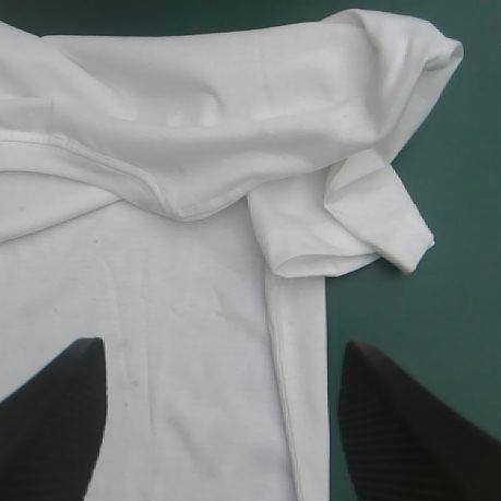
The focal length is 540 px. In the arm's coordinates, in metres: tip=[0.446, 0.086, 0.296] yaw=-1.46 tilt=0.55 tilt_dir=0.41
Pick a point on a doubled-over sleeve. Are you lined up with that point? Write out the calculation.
Doubled-over sleeve: at (349, 218)
Going straight down, the gripper lands at: (278, 345)
Gap right in the picture ≈ 0.043 m
Gap up in the picture ≈ 0.075 m
Picture right, in the arm's axes = (cos(yaw), sin(yaw)) = (cos(-1.46), sin(-1.46)) = (0.111, -0.994)
Picture up, in the arm's axes = (-sin(yaw), cos(yaw)) = (0.994, 0.111)
Move = gap right × picture right + gap up × picture up = 0.043 × (0.111, -0.994) + 0.075 × (0.994, 0.111) = (0.079, -0.034) m
New position = tip + move = (0.446, 0.086) + (0.079, -0.034) = (0.525, 0.052) m
Length of the move = √(0.079² + (-0.034)²) = 0.086 m
Lined up (within 0.02 m)? 0.086 ≥ 0.02, so no
